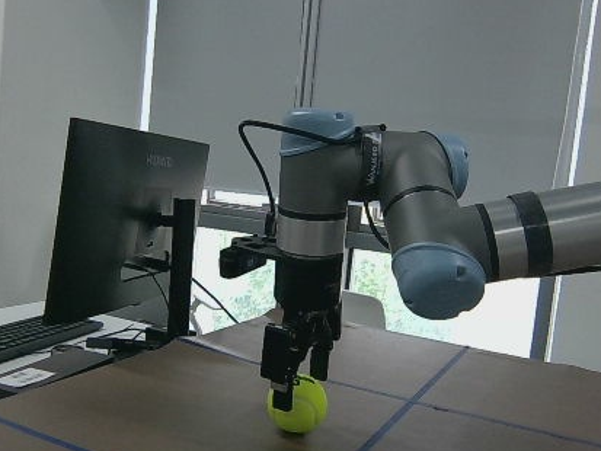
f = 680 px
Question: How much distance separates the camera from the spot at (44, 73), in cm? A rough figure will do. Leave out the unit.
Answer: 238

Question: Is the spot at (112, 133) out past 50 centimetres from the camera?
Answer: yes

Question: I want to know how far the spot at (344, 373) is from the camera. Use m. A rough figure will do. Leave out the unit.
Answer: 1.02

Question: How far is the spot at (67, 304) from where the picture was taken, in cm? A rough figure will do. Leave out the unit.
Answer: 102

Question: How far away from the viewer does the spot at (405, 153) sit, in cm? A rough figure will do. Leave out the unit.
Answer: 66

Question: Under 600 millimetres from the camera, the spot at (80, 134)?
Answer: no

